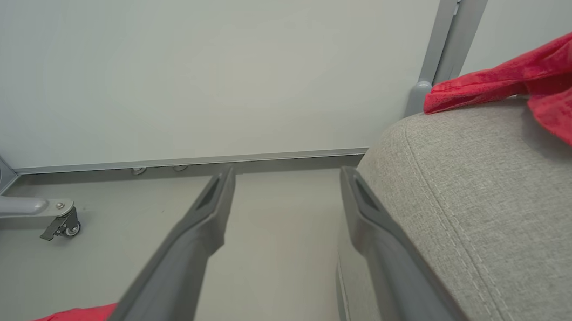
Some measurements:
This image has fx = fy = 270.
The plain red garment at x=552, y=84 vs pixel x=299, y=264: is the first one nearer the camera?
Yes.
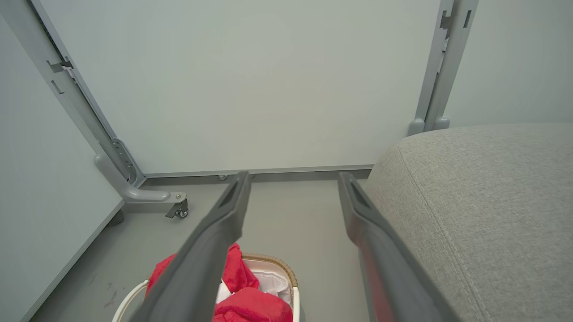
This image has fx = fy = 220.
The basket at x=273, y=260 vs pixel x=368, y=23: is the first one nearer the camera?
Yes.
